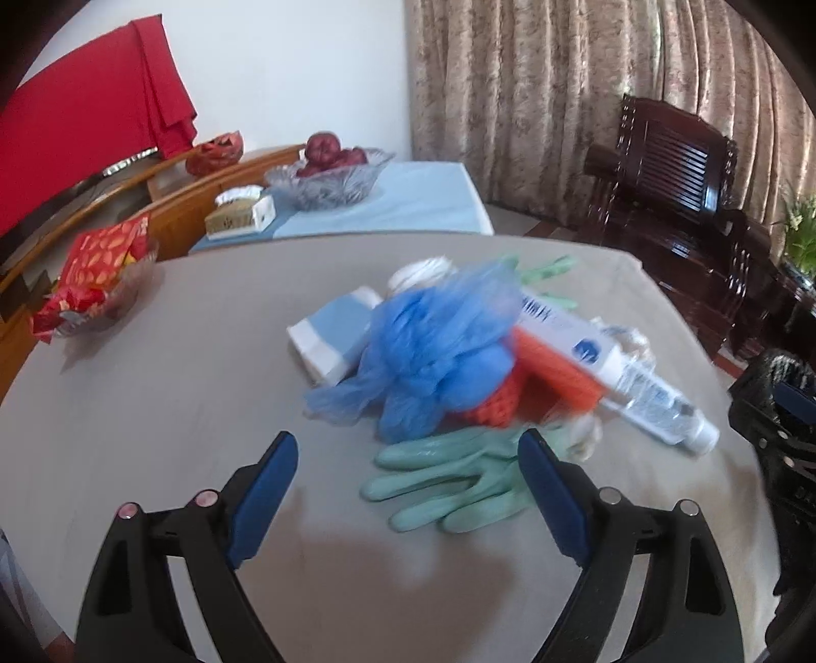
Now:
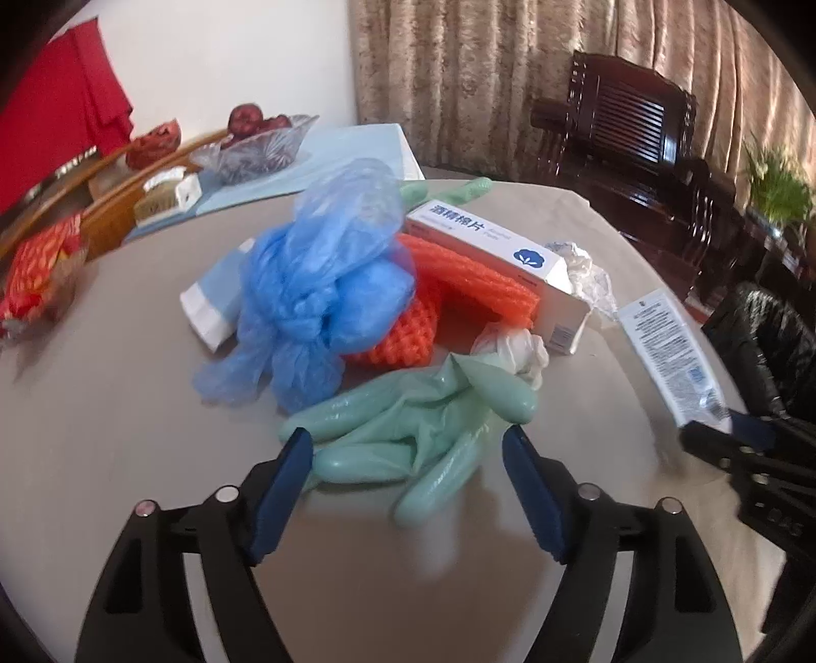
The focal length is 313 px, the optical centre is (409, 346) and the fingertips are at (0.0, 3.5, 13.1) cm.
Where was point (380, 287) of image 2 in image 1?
[490, 366]
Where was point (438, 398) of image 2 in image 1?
[510, 455]
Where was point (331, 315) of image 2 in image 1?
[445, 379]
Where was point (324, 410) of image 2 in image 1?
[418, 446]
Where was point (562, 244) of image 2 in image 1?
[622, 330]
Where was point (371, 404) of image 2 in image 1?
[456, 449]
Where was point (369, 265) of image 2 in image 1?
[485, 348]
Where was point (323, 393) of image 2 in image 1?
[420, 433]
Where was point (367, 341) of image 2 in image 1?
[469, 406]
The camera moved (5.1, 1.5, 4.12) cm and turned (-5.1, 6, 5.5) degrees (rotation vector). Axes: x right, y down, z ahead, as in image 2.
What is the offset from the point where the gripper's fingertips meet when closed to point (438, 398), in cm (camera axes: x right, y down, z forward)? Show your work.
Match in image 1: (510, 455)
Lens distortion: too large to triangulate
Estimated depth ~ 13.9 cm
Right of the camera = (x - centre x) * depth / focal length = (438 - 409) * 13.9 / 313 = 1.3 cm
Down from the camera = (y - centre y) * depth / focal length = (398 - 346) * 13.9 / 313 = 2.3 cm
Offset = (right, down, depth) - fingertips = (1.3, 2.3, 13.9) - (0.0, 3.5, 13.1) = (1.3, -1.2, 0.8) cm
Would closing now pinch that exact spot? maybe
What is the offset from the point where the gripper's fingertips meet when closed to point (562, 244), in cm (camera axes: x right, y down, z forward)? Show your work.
Match in image 1: (622, 330)
Lens distortion: too large to triangulate
Estimated depth ~ 20.1 cm
Right of the camera ~ 11.2 cm
Down from the camera ~ -7.5 cm
Offset = (right, down, depth) - fingertips = (11.2, -7.5, 20.1) - (0.0, 3.5, 13.1) = (11.2, -11.0, 7.0) cm
Would closing now pinch that exact spot? no
